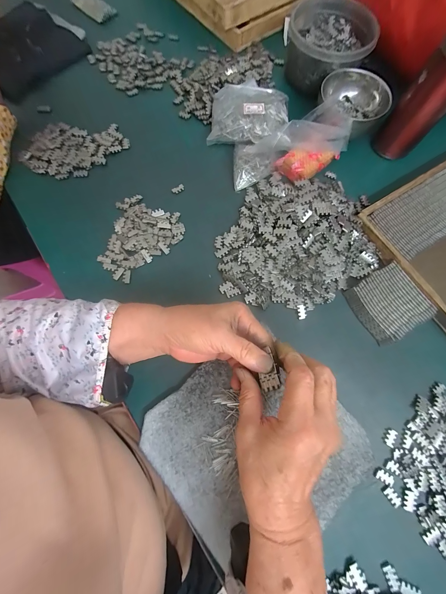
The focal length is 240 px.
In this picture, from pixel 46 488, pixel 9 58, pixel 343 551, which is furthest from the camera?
pixel 9 58

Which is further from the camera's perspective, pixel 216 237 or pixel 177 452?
pixel 216 237

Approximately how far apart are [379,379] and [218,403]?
0.208m

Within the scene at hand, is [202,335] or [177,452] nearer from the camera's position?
[202,335]

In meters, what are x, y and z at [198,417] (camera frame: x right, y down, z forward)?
(-0.029, 0.144, 0.278)

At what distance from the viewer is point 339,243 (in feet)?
1.073

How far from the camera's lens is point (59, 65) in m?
0.455

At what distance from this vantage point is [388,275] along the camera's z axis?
32.8cm

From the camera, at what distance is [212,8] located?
0.445m

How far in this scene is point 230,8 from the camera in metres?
0.419

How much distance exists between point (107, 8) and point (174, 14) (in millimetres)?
138

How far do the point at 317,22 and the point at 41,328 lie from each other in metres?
0.662

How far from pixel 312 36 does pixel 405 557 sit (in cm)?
75.8

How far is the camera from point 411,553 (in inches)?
10.02

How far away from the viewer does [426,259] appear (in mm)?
339

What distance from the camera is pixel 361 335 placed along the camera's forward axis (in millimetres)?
321

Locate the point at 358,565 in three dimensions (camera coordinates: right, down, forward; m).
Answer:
(0.144, 0.285, 0.249)

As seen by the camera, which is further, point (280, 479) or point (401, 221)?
point (401, 221)

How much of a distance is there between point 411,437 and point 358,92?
20.28 inches

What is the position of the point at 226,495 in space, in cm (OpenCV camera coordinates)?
(0.4, 21.7, 25.6)

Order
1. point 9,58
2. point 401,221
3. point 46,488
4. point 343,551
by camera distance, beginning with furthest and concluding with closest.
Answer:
point 9,58
point 401,221
point 343,551
point 46,488

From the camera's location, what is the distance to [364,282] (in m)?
0.324

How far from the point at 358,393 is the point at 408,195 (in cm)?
30.6
